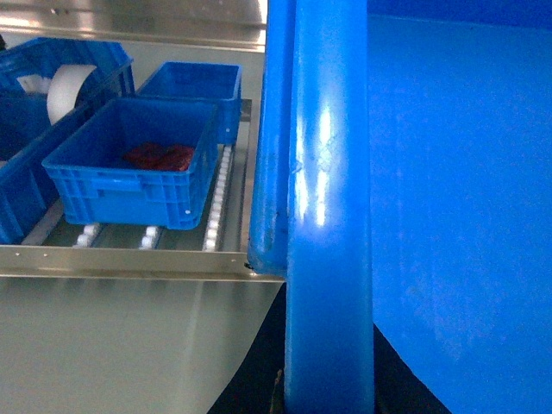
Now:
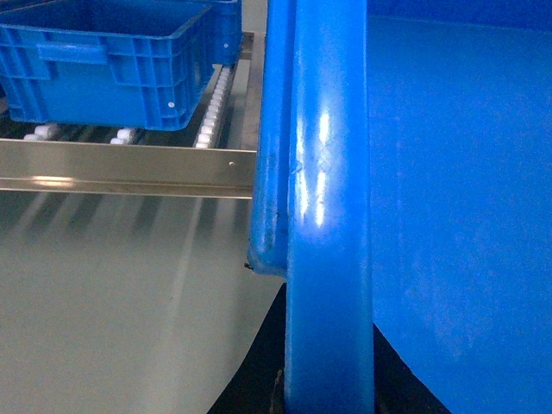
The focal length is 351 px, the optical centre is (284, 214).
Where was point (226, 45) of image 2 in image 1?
[228, 129]
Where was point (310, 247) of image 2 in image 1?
moved
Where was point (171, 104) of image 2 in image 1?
[187, 212]
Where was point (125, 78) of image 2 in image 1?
[154, 197]
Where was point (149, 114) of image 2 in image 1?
[171, 219]
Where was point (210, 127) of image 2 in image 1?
[216, 219]
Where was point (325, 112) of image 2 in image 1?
moved
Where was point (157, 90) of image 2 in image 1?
[177, 204]
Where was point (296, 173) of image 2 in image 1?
moved
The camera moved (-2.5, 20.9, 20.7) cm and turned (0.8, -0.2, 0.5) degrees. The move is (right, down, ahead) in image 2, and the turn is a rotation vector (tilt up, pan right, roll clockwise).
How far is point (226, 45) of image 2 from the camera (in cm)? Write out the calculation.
In image 1: (228, 129)
Lens distortion: small
With the camera's turn undone = (228, 129) rotated by (-0.8, 0.2, -0.5) degrees = (229, 135)
Parallax in y = 135 - 45 = 90 px
Pixels from centre = 135 - 214 = -79 px
Depth = (focal length × move down - pixels from centre × move ahead) / parallax = (351 × 20.9 - (-79) × 20.7) / 90 = (7335.9 - (-1635.3)) / 90 = 8971.2 / 90 = 99.7 cm
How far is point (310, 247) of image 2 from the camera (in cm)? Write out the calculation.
In image 1: it moved, so can't triangulate
Depth by eye ≈ 6.7 cm
